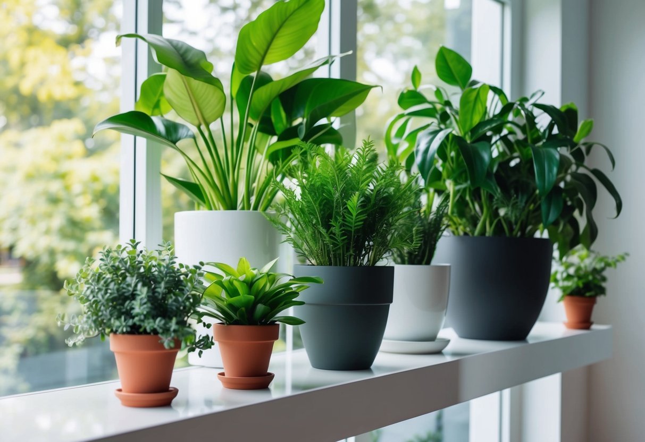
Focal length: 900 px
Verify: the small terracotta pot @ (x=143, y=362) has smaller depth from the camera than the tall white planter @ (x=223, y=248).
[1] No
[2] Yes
2
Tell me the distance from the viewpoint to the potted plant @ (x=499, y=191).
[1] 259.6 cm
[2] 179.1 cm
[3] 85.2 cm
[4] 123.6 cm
2
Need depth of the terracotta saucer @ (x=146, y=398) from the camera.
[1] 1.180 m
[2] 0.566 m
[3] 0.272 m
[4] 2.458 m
1
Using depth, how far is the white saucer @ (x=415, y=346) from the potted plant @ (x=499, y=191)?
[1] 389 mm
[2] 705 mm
1
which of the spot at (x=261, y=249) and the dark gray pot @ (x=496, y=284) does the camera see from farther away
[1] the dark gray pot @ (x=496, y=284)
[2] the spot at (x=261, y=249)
1
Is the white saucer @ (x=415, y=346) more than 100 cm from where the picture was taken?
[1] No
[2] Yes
2
